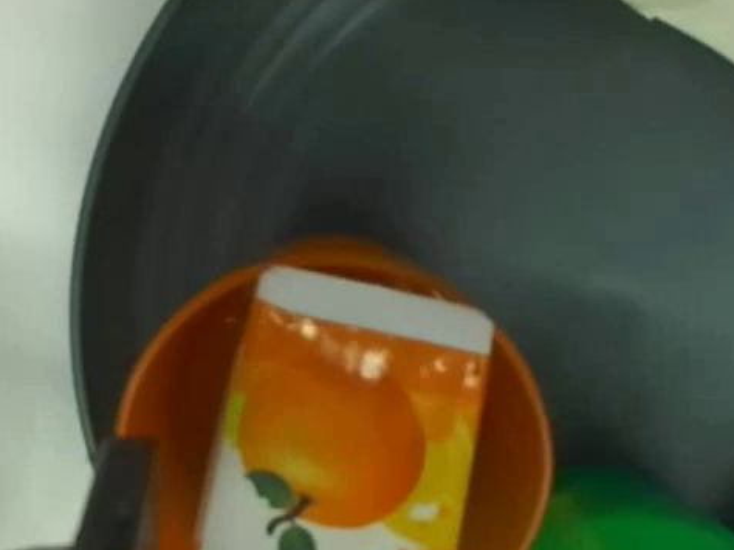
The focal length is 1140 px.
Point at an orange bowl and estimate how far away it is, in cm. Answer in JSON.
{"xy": [175, 388], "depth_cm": 21.2}
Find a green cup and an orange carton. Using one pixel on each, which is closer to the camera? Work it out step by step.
Green cup: at (623, 547), depth ≈ 22.7 cm
Orange carton: at (333, 496), depth ≈ 18.1 cm
Comparison: 18.1 < 22.7
Closer: orange carton
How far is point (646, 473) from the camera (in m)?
0.29
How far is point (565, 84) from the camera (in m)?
0.26
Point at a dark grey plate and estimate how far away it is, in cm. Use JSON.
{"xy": [401, 90], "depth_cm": 26.3}
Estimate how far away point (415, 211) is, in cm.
27.2
